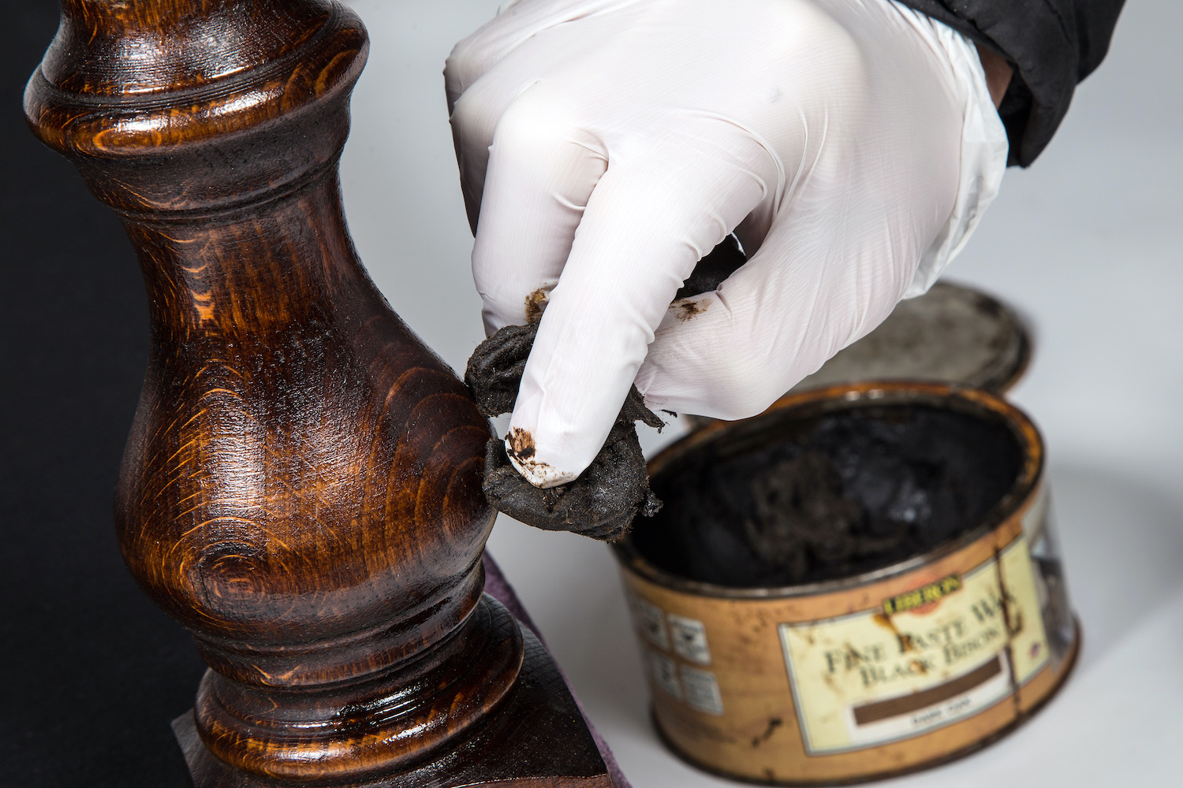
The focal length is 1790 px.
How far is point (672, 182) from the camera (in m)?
0.23
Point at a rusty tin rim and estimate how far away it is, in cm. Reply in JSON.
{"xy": [842, 402], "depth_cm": 43.0}
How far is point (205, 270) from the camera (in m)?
0.22
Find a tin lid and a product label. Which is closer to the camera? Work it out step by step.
Tin lid: at (937, 345), depth ≈ 52.0 cm
Product label: at (917, 657), depth ≈ 36.2 cm
Compare the depths: 36.2 < 52.0
Closer: product label
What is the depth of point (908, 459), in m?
0.43
